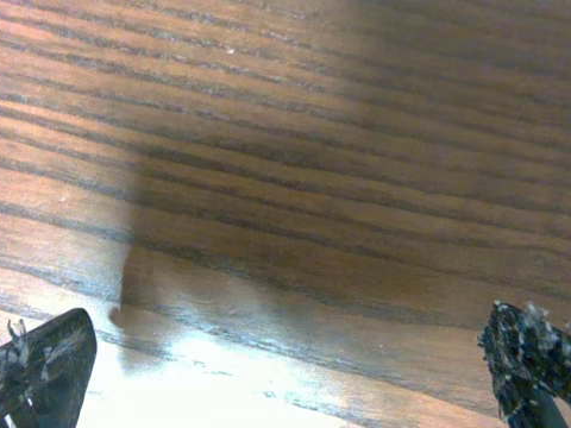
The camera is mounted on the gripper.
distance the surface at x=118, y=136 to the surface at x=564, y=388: 120 millimeters
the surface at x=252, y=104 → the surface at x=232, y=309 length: 61 millimeters
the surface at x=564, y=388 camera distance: 69 millimeters
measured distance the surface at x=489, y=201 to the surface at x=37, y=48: 140 millimeters
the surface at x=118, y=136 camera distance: 111 millimeters
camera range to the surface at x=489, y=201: 116 millimeters
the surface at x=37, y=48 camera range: 108 millimeters
